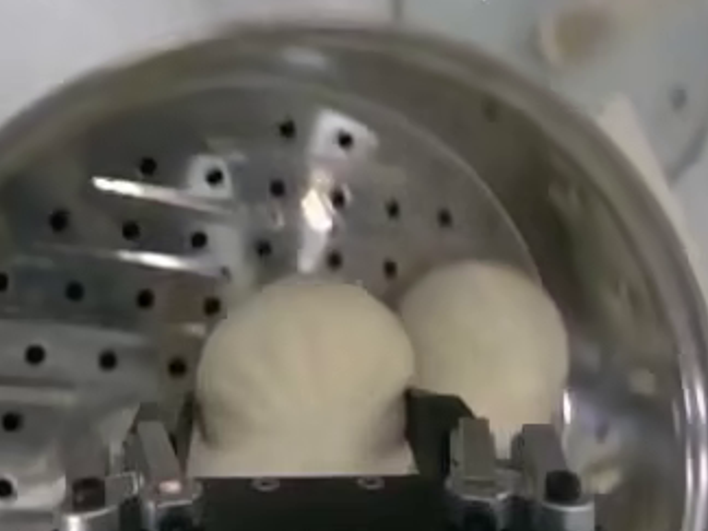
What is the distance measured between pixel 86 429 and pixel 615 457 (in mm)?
209

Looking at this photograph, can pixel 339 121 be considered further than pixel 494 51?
No

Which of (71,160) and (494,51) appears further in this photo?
(494,51)

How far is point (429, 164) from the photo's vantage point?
293 mm

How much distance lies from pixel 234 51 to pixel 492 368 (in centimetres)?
15.3

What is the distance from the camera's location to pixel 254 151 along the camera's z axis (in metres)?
0.261

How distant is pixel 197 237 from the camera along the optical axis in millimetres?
255

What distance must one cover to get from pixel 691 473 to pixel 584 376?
0.167 ft

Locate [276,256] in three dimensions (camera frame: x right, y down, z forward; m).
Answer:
(-0.030, -0.003, 0.270)

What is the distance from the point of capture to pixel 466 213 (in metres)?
0.303

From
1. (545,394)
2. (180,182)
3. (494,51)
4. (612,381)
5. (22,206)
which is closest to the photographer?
(22,206)

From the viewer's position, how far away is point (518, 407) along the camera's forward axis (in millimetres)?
275

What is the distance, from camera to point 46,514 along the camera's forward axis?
23.8 cm

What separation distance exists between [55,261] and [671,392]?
0.739 feet

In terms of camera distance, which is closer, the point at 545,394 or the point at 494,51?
the point at 545,394

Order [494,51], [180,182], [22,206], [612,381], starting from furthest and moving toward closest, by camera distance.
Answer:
[494,51] → [612,381] → [180,182] → [22,206]

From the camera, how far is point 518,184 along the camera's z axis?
0.955 feet

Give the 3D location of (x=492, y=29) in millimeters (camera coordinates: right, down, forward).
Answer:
(89, -155, 481)

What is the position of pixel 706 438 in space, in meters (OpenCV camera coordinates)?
(0.125, 0.062, 0.276)

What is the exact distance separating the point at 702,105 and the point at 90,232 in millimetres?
493

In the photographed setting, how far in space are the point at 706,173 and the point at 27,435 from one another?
1.717ft

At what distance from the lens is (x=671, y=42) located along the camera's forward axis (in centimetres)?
55.0

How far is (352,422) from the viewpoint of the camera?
227 mm
